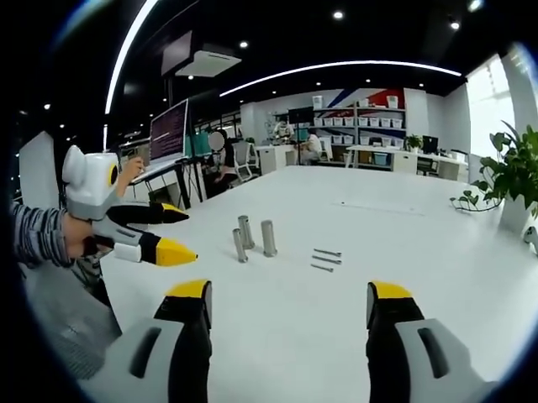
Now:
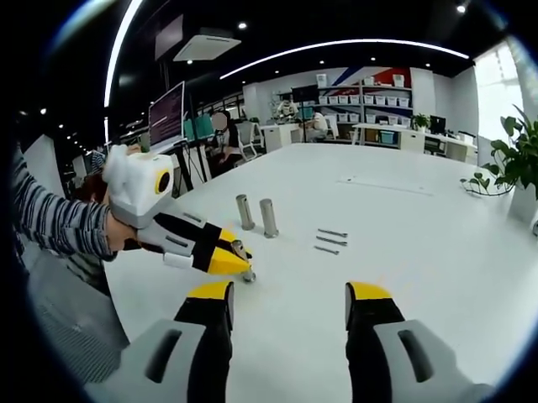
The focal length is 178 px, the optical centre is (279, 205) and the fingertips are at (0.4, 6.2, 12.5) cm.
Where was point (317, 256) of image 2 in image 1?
[313, 273]
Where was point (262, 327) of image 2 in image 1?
[264, 338]
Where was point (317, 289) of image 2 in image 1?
[314, 303]
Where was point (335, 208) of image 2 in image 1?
[330, 229]
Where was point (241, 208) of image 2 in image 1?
[243, 228]
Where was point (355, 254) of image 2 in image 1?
[349, 271]
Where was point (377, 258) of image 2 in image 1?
[369, 274]
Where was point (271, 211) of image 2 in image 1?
[271, 232]
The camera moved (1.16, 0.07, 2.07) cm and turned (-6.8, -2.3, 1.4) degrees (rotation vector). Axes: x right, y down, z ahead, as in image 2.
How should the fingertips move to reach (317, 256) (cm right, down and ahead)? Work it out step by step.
In image 1: (313, 273)
Lens distortion: small
Corrected for the turn = (313, 273) rotated by (6.8, 2.3, -1.4) degrees = (320, 249)
Parallax in y = 249 - 256 = -7 px, too small to triangulate
Depth by eye ≈ 24.4 cm
Right of the camera ≈ 5.4 cm
Down from the camera ≈ 7.3 cm
Offset = (right, down, depth) - fingertips = (5.4, 7.3, 24.4) - (0.4, 6.2, 12.5) = (5.0, 1.1, 11.9) cm
Between the fingers? no
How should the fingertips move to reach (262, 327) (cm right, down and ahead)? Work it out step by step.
In image 1: (264, 338)
Lens distortion: too large to triangulate
Depth by eye ≈ 15.6 cm
Right of the camera ≈ -1.8 cm
Down from the camera ≈ 13.0 cm
Offset = (right, down, depth) - fingertips = (-1.8, 13.0, 15.6) - (0.4, 6.2, 12.5) = (-2.2, 6.8, 3.1) cm
Between the fingers? no
